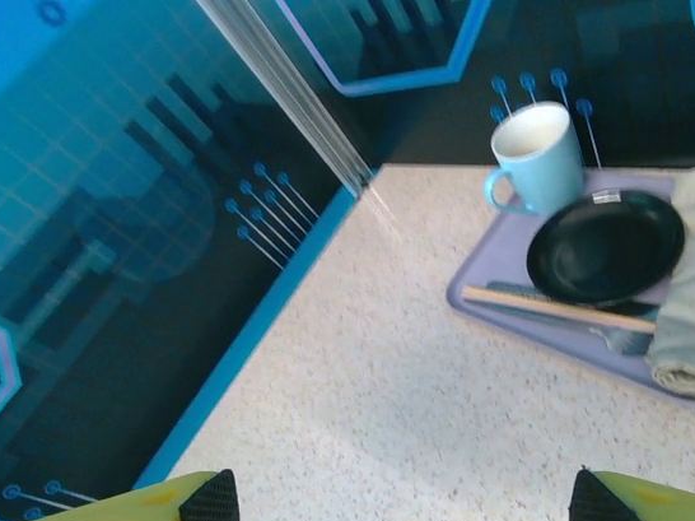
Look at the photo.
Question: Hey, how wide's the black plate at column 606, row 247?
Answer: 14.8 cm

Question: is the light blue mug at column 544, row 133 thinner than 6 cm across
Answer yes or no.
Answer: no

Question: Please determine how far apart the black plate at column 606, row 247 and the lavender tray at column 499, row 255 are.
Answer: 12.2 cm

